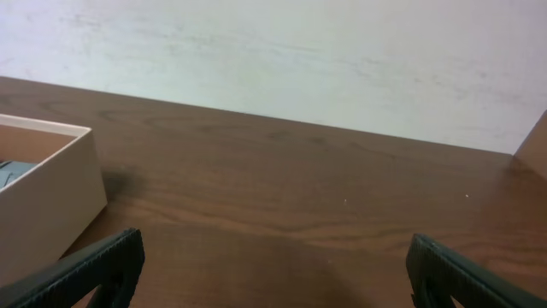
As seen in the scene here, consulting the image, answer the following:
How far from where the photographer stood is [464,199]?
44.7 cm

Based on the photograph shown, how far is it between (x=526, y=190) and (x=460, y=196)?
0.528 ft

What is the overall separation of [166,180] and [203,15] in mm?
330

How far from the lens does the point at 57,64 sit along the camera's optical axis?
0.588 m

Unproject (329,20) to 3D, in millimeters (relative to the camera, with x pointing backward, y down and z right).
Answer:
(-517, -247, 110)

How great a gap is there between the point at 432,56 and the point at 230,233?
20.07 inches

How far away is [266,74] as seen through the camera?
22.45 inches

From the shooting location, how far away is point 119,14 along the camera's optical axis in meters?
0.531

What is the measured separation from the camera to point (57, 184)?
240mm

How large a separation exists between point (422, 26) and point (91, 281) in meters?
0.616

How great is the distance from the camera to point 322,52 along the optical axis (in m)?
0.544

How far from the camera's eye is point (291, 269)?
28.9 centimetres

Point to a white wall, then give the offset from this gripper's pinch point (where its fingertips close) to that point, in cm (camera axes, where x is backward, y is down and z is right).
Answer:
[282,51], offset (-45.3, -23.4, 2.3)

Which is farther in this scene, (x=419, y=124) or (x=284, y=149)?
(x=419, y=124)

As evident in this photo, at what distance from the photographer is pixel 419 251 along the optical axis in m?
0.090

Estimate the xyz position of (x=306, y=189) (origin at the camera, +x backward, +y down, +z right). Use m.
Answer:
(-0.412, 0.054, 0.053)

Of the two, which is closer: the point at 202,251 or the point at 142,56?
the point at 202,251

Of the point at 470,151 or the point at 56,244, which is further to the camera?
the point at 470,151
